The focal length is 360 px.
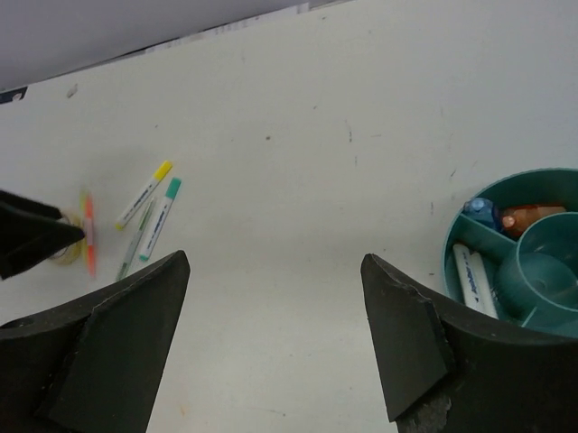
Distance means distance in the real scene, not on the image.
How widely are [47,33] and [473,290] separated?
82.1 cm

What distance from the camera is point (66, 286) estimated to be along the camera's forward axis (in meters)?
0.515

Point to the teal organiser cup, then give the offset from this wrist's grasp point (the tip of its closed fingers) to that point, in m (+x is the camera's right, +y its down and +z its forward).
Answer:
(542,185), offset (0.197, -0.044, 0.115)

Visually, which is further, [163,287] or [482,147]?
[482,147]

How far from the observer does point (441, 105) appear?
1.323ft

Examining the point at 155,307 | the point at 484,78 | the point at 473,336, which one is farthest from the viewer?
the point at 484,78

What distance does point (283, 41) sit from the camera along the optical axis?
529 mm

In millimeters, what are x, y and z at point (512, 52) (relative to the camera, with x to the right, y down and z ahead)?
(252, -191, 395)

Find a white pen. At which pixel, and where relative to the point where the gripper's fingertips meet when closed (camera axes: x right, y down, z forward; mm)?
[470,276], offset (143, 25, 116)

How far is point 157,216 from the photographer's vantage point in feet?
1.616

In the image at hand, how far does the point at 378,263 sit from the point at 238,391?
0.308m

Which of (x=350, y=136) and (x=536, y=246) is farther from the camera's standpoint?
(x=350, y=136)

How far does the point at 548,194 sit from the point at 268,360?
0.976 ft

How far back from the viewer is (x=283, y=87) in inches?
19.53

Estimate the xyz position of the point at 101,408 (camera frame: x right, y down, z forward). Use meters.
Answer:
(-0.044, 0.044, 0.082)

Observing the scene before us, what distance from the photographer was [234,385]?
378 mm

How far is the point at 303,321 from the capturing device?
1.232 feet

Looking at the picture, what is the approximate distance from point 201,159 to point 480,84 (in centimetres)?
36.4

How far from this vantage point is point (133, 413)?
0.098m
